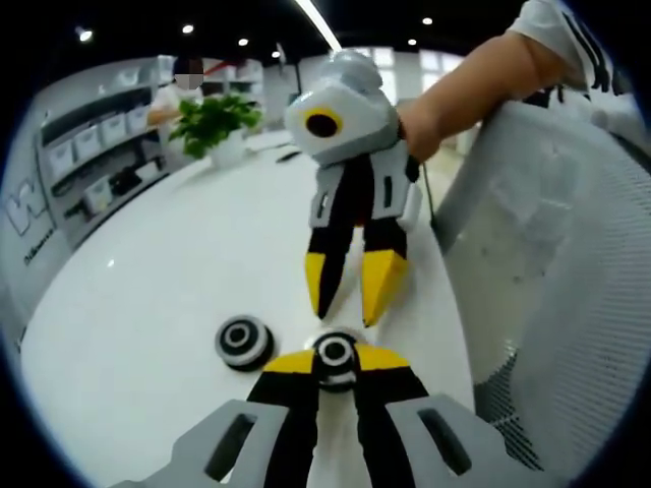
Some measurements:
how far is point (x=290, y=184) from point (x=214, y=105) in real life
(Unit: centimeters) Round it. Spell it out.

forty-nine centimetres

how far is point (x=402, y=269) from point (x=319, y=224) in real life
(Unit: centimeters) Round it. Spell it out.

eight centimetres

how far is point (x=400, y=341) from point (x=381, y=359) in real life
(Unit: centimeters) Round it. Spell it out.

six centimetres

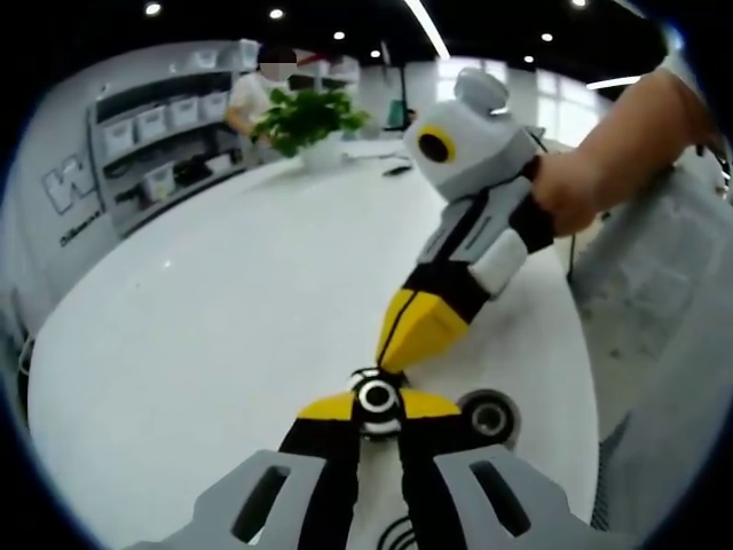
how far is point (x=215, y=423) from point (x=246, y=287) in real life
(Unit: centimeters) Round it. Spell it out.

fifteen centimetres

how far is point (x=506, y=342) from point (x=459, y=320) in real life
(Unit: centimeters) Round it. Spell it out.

eight centimetres

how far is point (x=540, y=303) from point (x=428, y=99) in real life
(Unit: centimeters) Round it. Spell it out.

four hundred ninety-six centimetres

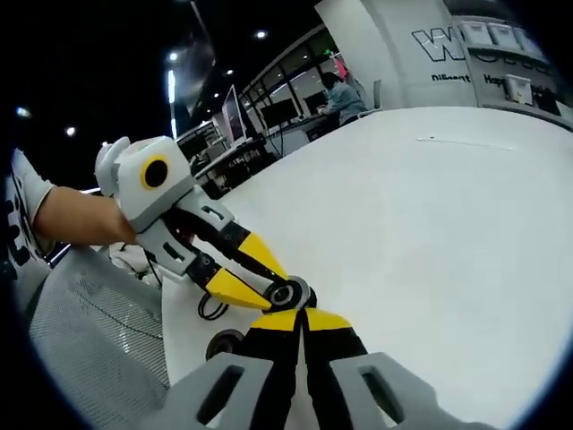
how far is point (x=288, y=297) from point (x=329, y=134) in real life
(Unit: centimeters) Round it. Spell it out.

seventy-two centimetres

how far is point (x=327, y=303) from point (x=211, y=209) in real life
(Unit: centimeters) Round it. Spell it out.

thirteen centimetres

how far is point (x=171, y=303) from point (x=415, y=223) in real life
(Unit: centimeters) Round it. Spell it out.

thirty-two centimetres

